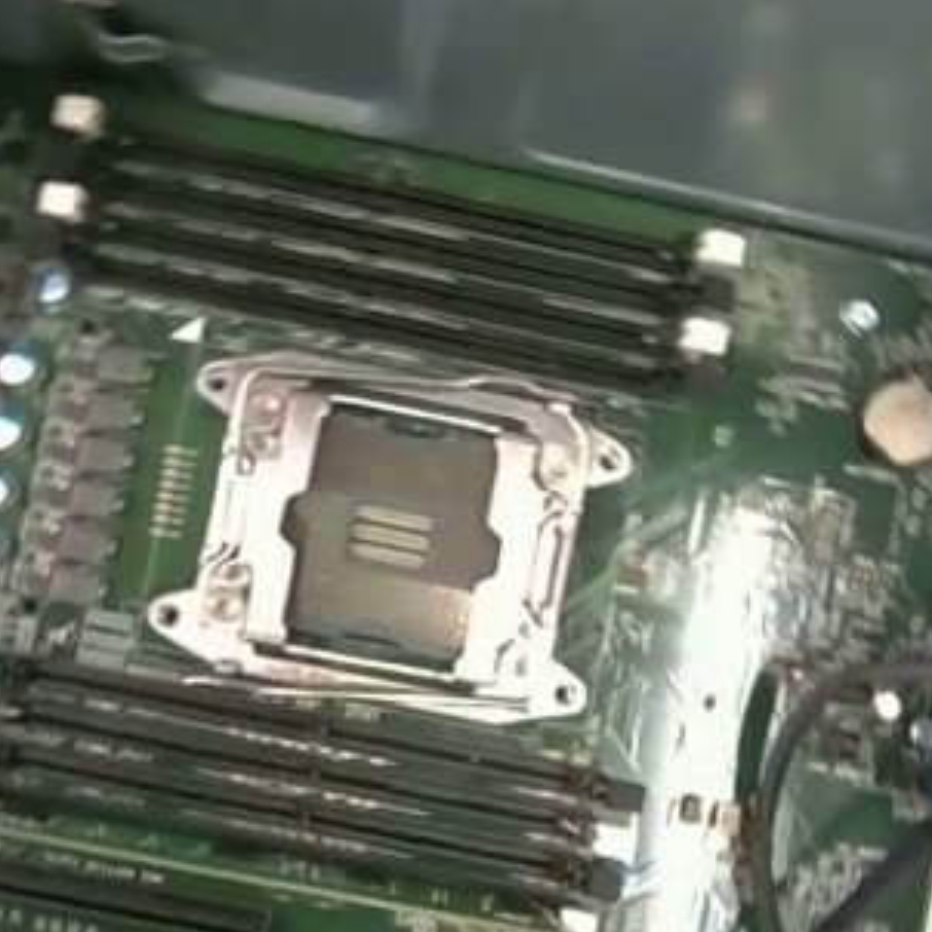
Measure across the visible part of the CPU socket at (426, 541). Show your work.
True size ~ 8.4 cm
Edge pixels: (213, 500), (564, 568)
Apparent size = sqrt((564 - 213)**2 + (568 - 500)**2) = 358 px
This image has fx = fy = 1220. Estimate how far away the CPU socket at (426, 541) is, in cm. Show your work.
Depth = focal length * true size / apparent size = 1220 * 8.4 / 358 = 28.6 cm
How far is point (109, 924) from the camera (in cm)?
28.5
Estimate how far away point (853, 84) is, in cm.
22.3
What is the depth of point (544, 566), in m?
0.286
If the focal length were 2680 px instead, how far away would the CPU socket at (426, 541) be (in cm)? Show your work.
Depth = focal length * true size / apparent size = 2680 * 8.4 / 358 = 62.9 cm
